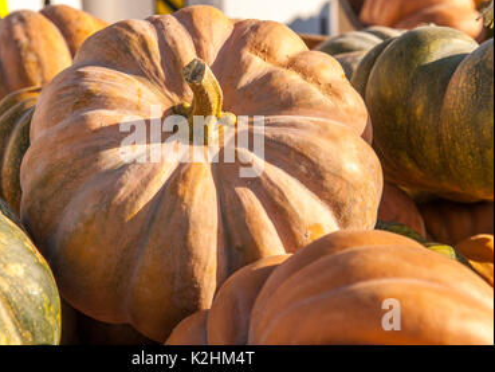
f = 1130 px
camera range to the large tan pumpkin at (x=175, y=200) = 113 centimeters
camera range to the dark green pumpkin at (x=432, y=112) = 139 centimeters
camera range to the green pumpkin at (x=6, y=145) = 137 centimeters
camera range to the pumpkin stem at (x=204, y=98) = 116 centimeters
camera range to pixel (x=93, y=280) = 115 centimeters
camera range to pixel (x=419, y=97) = 140 centimeters
